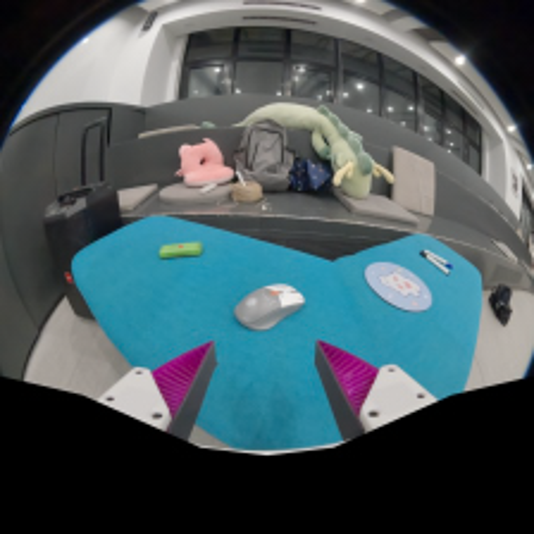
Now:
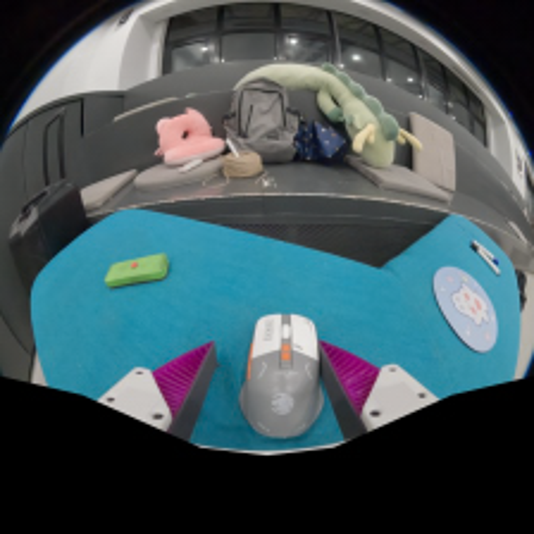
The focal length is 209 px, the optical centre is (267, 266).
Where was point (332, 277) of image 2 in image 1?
[296, 261]
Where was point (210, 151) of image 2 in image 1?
[223, 178]
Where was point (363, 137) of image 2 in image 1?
[342, 173]
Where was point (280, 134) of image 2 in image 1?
[278, 169]
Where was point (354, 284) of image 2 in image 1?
[309, 265]
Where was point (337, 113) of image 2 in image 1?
[326, 151]
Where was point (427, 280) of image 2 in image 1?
[361, 267]
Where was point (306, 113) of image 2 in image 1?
[301, 150]
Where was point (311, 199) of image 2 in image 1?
[294, 220]
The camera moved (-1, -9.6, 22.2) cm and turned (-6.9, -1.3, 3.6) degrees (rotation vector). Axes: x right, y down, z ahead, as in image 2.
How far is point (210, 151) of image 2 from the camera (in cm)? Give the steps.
Match in image 1: (223, 178)
Lens distortion: too large to triangulate
Depth by eye ≈ 77.6 cm
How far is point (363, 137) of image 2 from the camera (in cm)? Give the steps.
Match in image 1: (342, 173)
Lens distortion: too large to triangulate
Depth by eye ≈ 62.2 cm
